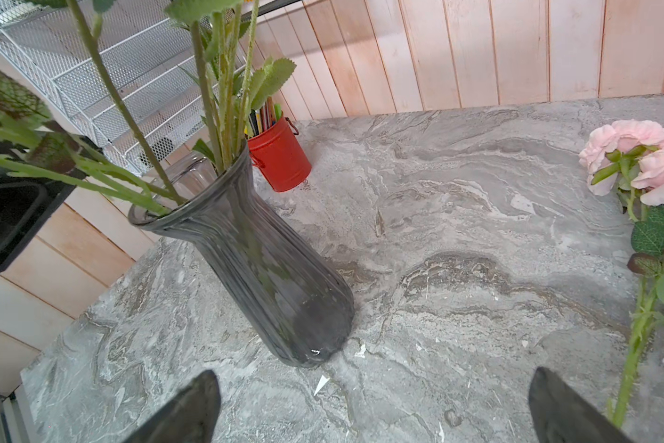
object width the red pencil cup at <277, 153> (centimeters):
8.5
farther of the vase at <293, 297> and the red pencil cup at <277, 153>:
red pencil cup
